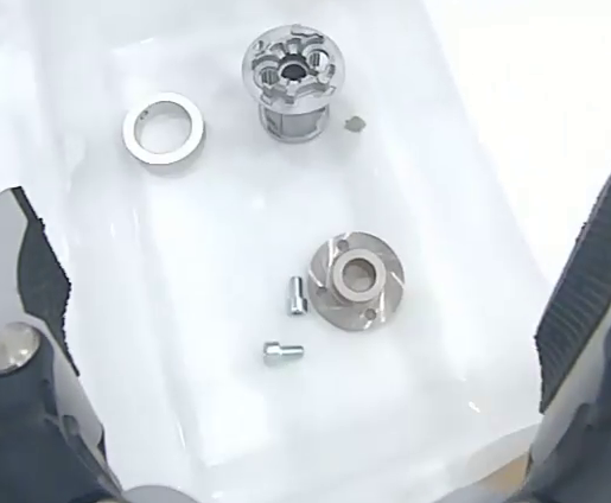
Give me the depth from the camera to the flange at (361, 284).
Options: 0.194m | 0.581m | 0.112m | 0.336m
0.336m
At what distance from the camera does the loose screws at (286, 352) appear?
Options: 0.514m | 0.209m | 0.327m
0.327m
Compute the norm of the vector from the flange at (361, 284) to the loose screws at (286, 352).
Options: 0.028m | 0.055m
0.055m
